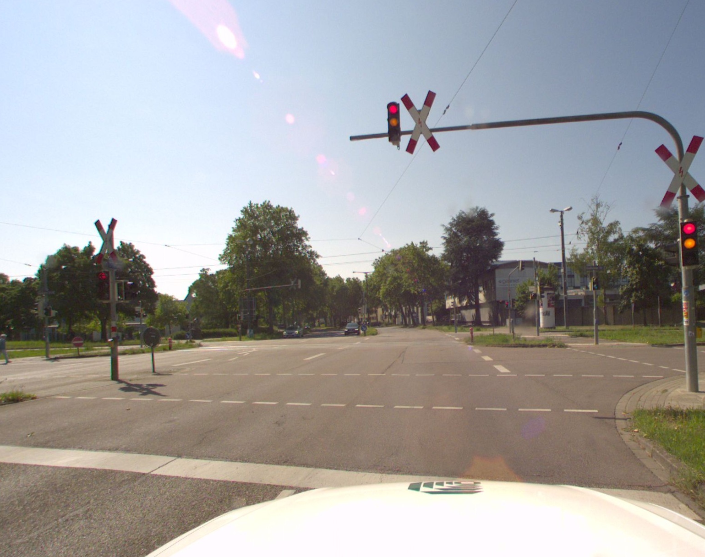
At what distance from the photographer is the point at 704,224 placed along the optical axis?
2377 inches

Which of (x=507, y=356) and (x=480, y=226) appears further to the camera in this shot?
(x=480, y=226)

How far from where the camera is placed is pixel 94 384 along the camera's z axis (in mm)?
12899

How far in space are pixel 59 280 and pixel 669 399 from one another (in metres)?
65.6

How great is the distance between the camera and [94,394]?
10865 millimetres

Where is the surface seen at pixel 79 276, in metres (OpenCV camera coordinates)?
(-33.48, 0.03, 64.00)

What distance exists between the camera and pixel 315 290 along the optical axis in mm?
78194

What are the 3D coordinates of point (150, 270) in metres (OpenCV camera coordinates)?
(-26.51, -0.78, 66.86)

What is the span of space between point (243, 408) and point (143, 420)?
1449 millimetres

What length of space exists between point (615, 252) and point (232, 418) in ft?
148

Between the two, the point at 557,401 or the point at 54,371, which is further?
the point at 54,371

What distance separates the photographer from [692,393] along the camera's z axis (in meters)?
6.88

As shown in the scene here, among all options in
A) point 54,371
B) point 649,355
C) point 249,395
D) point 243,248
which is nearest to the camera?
point 249,395

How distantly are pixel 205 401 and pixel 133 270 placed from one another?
6353 cm

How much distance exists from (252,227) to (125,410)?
5446cm

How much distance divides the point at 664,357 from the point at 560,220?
27373 mm

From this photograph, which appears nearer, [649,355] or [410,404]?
[410,404]

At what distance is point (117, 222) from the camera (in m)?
14.1

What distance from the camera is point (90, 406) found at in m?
9.18

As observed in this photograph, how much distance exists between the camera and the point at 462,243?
2679 inches

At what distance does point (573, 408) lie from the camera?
6.32m

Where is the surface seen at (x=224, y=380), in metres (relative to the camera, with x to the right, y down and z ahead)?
(-3.22, 2.66, 12.29)

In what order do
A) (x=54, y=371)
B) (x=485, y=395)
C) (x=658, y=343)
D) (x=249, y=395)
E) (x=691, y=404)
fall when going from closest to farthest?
1. (x=691, y=404)
2. (x=485, y=395)
3. (x=249, y=395)
4. (x=658, y=343)
5. (x=54, y=371)
